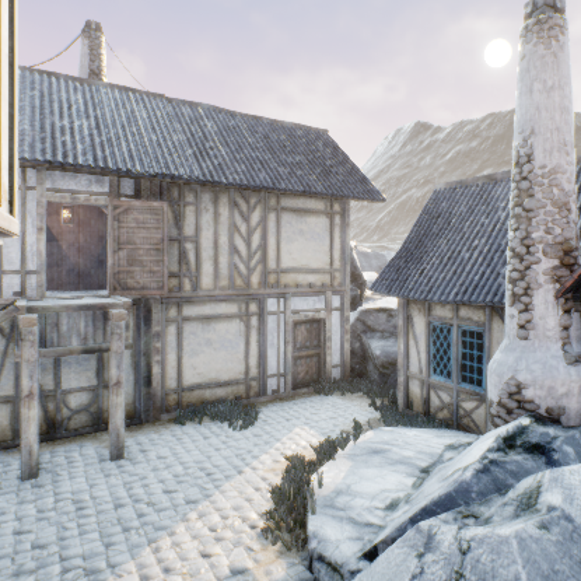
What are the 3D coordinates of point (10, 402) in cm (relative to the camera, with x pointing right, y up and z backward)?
(-565, -225, -1015)

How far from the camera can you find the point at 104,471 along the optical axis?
889 centimetres

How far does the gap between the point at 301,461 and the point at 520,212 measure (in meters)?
5.84

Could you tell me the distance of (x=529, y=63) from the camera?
6.56 meters

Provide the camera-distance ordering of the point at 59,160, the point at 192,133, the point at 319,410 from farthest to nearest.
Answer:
the point at 192,133
the point at 319,410
the point at 59,160

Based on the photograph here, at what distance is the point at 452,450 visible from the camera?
800cm

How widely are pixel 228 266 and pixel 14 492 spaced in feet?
20.6

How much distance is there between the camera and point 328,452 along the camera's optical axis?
896 centimetres

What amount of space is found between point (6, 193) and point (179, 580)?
473 cm

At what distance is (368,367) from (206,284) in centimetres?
595

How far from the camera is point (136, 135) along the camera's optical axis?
1156 cm

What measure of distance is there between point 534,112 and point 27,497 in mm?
10214

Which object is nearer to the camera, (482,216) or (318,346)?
(482,216)

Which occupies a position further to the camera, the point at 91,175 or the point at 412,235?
the point at 412,235

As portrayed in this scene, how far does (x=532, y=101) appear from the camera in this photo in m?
6.51

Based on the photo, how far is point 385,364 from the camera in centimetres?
1348

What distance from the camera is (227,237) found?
1210cm

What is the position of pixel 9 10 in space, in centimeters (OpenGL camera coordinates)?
(-227, 230, -386)

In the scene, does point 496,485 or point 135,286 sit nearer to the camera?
point 496,485

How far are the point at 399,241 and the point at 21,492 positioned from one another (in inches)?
2676

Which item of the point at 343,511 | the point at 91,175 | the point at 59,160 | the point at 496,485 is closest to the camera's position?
the point at 496,485

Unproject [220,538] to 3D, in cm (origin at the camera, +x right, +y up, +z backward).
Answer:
(-91, -339, -654)

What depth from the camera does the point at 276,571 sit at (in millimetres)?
5764
